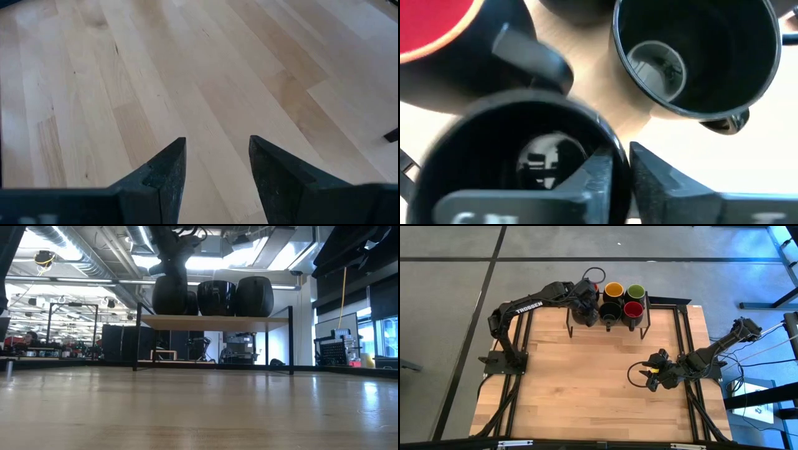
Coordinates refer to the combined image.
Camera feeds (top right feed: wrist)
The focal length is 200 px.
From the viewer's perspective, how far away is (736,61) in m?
0.148

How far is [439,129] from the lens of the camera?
17.9 cm

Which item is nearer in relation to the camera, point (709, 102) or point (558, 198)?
point (558, 198)

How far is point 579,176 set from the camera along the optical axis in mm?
66

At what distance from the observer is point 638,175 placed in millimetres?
85

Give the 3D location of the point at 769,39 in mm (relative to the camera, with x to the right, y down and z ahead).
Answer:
(107, -48, 126)

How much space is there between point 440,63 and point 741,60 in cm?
18.3

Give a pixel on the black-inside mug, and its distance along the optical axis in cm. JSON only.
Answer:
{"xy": [692, 56], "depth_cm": 19.0}

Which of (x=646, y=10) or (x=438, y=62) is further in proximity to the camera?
(x=646, y=10)

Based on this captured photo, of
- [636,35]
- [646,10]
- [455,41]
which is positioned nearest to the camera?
[455,41]

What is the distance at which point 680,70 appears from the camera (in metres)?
0.203

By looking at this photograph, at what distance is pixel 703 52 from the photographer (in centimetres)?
17.8

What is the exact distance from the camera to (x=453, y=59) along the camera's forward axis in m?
0.094

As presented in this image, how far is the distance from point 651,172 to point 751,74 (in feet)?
0.365

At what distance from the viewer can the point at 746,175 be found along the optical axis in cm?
30.9

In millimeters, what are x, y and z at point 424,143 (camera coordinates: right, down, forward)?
(-156, 26, 175)
